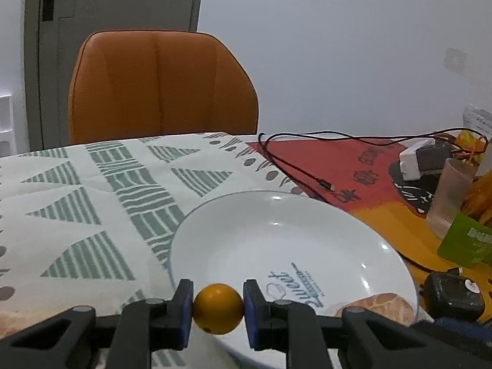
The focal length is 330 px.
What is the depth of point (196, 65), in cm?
72.3
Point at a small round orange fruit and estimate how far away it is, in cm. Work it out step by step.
Location: (218, 312)
Endpoints: (218, 283), (218, 335)
Apparent span = 335 - 283 = 52 px
True span ≈ 2.1 cm
Distance from the camera = focal length × true span / apparent span = 330 × 2.1 / 52 = 13.3 cm
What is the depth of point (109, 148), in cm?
43.6
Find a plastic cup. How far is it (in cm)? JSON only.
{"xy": [447, 197], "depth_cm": 35.0}
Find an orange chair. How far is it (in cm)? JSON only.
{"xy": [162, 86], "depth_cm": 70.8}
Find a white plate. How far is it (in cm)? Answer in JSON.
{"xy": [268, 233], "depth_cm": 30.5}
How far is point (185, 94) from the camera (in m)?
0.735
